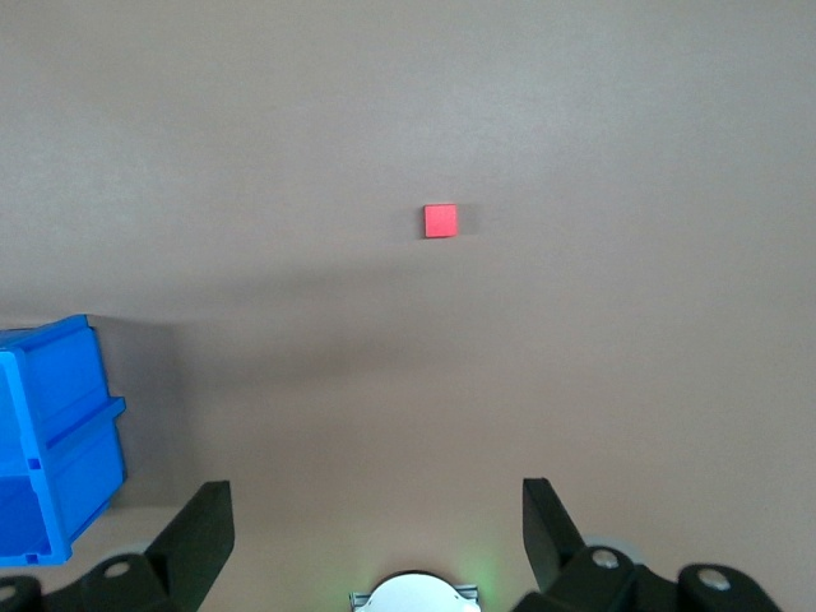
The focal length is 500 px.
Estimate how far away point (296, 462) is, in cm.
67.3
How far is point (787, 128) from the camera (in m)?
0.56
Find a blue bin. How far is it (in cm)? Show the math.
Pixel: (60, 453)
Endpoints: (62, 320), (62, 562)
Size in the image = 562 - 320 = 242 px
Actual size ≈ 27.2 cm
Distance from the camera = focal length · actual size / size in the image = 500 · 27.2 / 242 = 56.2 cm
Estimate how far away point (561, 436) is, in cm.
65.6
